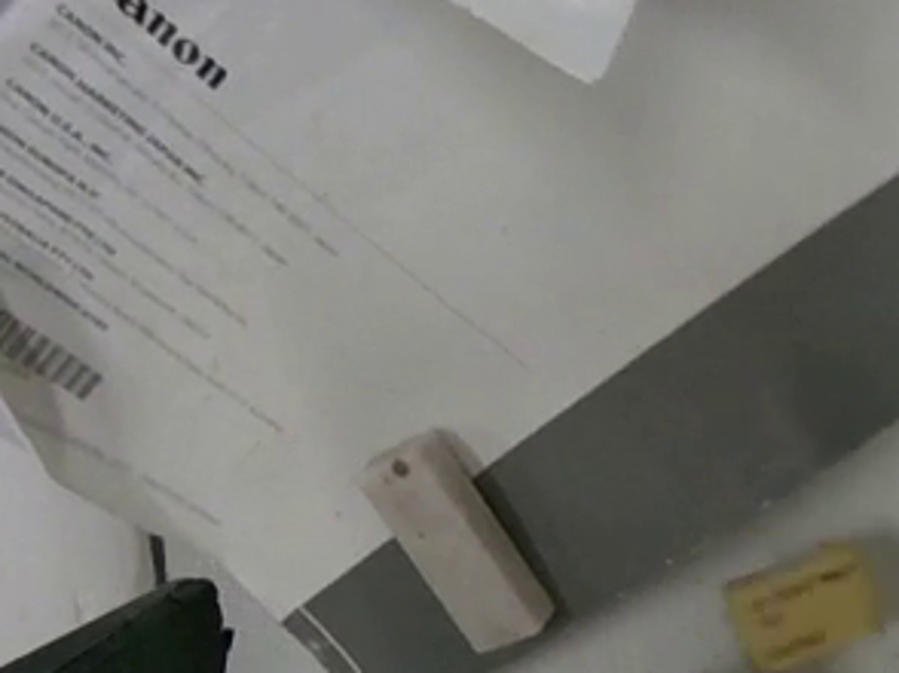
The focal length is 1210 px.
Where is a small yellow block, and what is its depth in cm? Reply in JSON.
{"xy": [793, 613], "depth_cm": 29.3}
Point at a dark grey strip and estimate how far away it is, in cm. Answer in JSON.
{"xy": [778, 408], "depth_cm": 26.8}
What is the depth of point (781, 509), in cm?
31.0
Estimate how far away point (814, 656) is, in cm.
29.4
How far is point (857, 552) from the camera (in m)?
0.29
